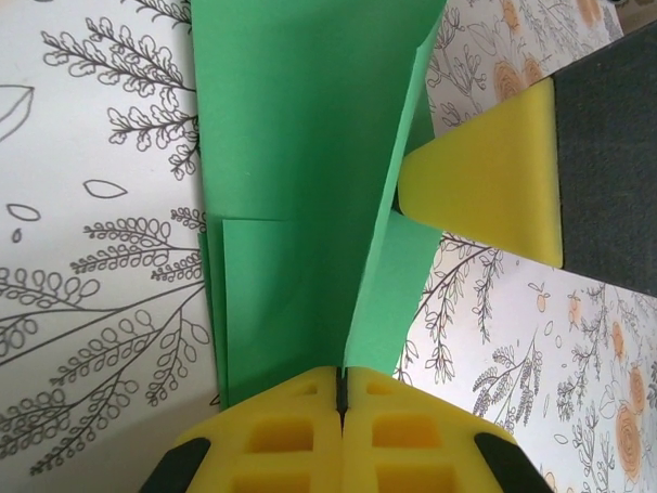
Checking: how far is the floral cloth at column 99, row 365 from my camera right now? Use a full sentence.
The photo places the floral cloth at column 99, row 365 at a depth of 7 centimeters.

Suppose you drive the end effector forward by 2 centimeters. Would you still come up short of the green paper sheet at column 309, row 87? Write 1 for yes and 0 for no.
1

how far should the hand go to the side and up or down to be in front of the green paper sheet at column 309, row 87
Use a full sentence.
In its own frame, the gripper should go toward the green paper sheet at column 309, row 87 by 1 centimeter to the left and 6 centimeters up.

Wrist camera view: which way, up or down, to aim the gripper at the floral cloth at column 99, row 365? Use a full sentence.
Going by the hand-eye camera, the hand must shift toward the floral cloth at column 99, row 365 up.

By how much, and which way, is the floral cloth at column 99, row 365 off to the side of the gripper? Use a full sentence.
The left/right gap between the gripper fingers and the floral cloth at column 99, row 365 measures 4 centimeters to the left.

